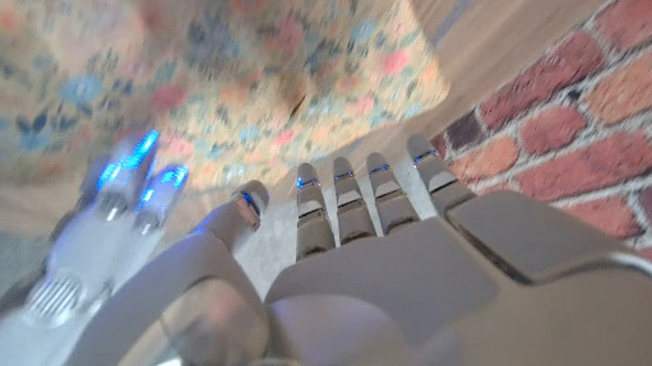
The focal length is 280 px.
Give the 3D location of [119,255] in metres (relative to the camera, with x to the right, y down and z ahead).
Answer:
(-0.081, 0.026, 0.109)

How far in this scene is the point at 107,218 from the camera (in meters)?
0.103

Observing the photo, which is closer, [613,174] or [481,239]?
[481,239]

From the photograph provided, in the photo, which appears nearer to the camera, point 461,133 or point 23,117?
point 23,117

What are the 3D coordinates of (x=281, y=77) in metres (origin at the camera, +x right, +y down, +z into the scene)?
(-0.034, -0.073, 0.207)

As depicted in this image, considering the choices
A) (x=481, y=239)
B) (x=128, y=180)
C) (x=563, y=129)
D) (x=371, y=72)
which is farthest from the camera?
(x=563, y=129)

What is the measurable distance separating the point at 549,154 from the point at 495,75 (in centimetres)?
14.6

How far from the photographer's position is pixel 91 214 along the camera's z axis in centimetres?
10.1

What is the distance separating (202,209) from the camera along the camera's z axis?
0.509 meters

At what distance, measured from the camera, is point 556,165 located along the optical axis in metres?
0.464

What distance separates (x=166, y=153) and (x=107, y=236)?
13.7 cm

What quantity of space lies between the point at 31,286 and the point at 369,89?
0.778ft

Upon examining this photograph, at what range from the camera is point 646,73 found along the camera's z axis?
35.4cm

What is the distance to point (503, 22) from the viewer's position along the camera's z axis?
312 mm

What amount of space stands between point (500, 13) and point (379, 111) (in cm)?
15.7

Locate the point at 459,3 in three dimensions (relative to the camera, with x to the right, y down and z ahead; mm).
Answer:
(119, -148, 253)

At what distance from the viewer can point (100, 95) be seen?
0.147m

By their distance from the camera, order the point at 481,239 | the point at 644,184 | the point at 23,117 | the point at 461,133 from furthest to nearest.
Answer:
1. the point at 461,133
2. the point at 644,184
3. the point at 23,117
4. the point at 481,239

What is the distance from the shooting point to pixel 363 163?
2.135 ft

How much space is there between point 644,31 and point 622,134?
0.378ft

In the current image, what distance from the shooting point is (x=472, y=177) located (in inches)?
23.94

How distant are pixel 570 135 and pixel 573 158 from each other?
3.2 centimetres
